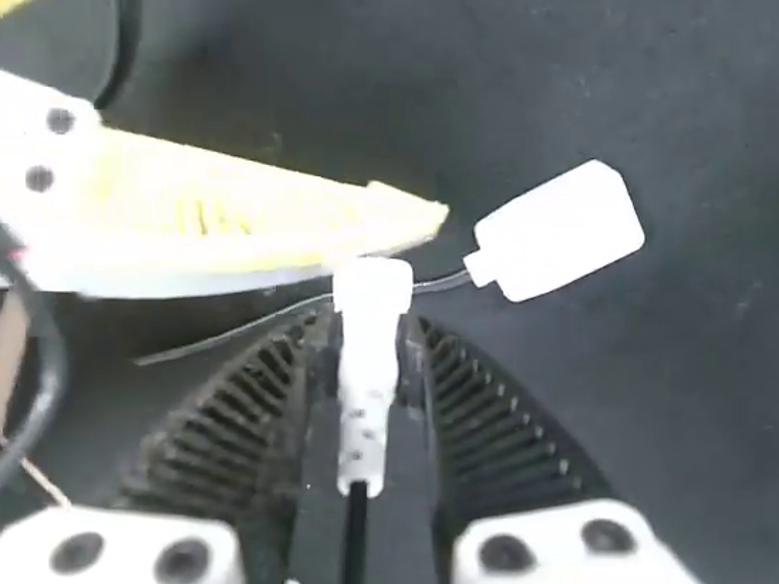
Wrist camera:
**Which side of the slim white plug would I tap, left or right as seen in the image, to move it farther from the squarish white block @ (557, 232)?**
right

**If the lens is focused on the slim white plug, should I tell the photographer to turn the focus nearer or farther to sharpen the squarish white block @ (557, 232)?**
farther

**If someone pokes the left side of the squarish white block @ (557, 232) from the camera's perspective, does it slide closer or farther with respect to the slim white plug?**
farther

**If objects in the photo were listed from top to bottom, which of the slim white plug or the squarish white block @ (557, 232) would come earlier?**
the squarish white block

